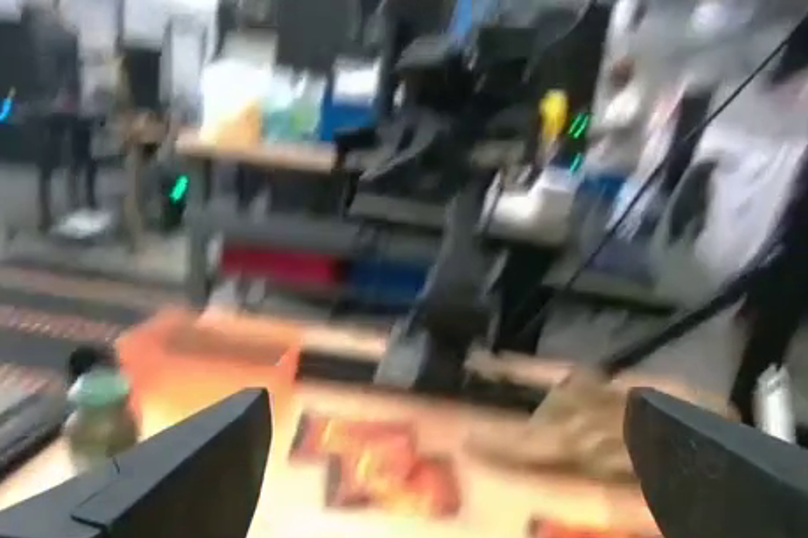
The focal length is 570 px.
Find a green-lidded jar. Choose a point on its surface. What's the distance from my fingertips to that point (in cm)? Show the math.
Where the fingertips would meet: at (444, 421), depth ≈ 11.0 cm
Green-lidded jar: at (99, 429), depth ≈ 43.7 cm
Forward = object depth - fingertip depth = 43.7 - 11.0 = 32.7 cm
Right of the fingertips ≈ -23.5 cm
Down from the fingertips ≈ 6.4 cm
Straight-line distance = √(forward² + right² + down²) = √(32.7² + (-23.5)² + 6.4²) = 40.8 cm
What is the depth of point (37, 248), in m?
3.96
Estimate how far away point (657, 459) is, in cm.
9.5
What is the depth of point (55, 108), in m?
4.00
